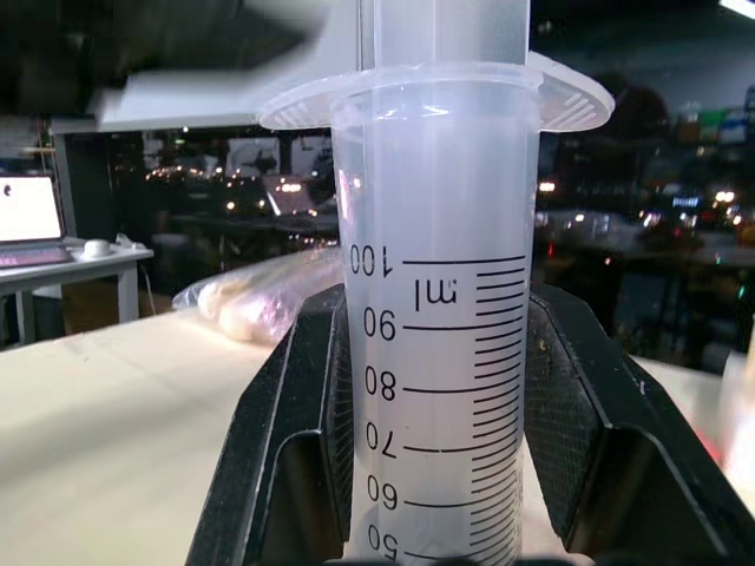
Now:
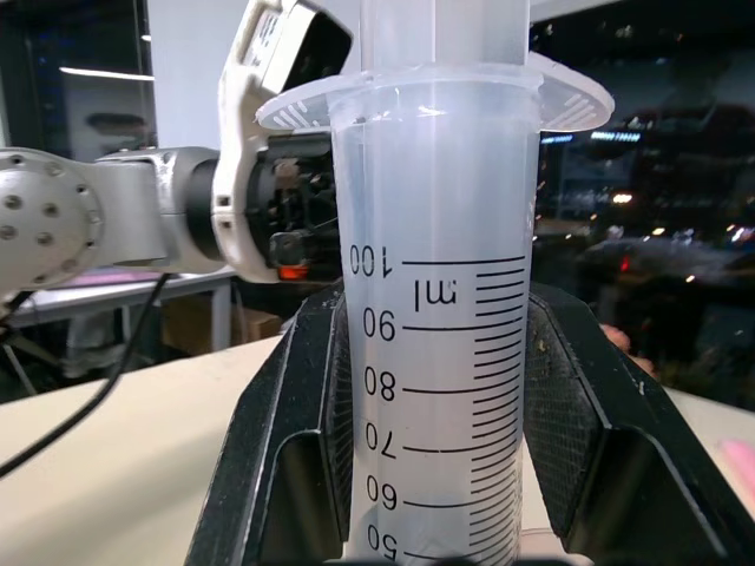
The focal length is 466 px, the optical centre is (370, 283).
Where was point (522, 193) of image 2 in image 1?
on the gripper
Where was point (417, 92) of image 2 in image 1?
moved
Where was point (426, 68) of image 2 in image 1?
moved
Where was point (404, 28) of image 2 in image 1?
moved
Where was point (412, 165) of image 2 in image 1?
moved
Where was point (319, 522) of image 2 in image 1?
on the gripper
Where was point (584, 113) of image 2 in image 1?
on the gripper
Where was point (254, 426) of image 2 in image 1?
on the gripper
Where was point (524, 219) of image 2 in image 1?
on the gripper
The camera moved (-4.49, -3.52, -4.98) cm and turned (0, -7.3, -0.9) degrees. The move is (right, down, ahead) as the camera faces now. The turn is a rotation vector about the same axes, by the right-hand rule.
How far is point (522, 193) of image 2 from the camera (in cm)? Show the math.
In image 1: it moves with the camera, so can't triangulate
Estimated depth ≈ 7.0 cm
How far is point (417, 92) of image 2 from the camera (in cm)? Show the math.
In image 1: it moved, so can't triangulate
Estimated depth ≈ 6.7 cm
